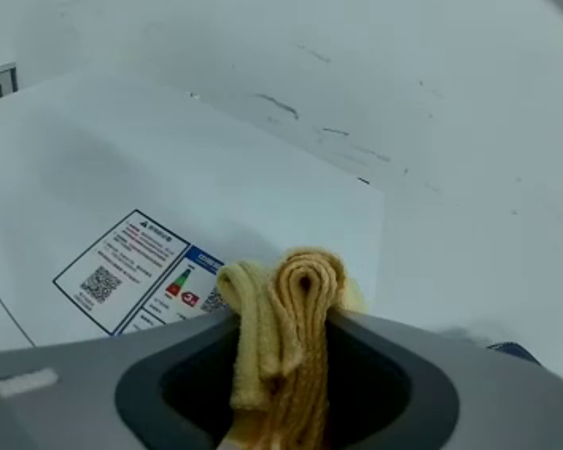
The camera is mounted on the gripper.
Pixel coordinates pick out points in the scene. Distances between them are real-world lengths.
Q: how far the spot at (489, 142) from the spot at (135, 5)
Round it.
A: 68 cm.
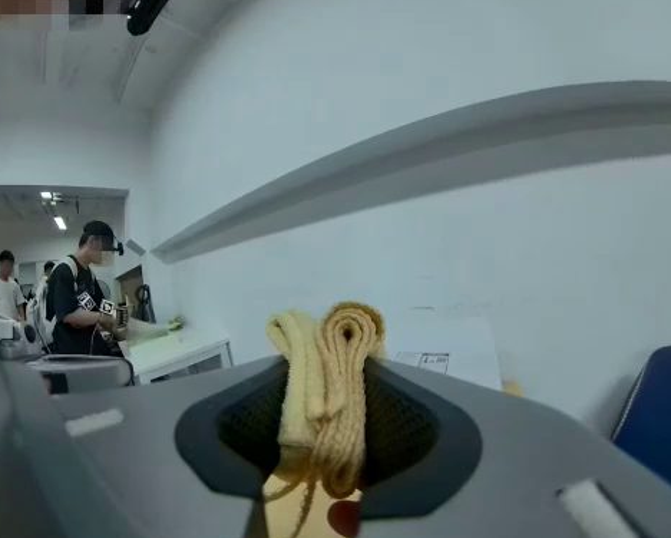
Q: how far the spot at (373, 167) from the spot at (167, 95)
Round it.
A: 234 cm.
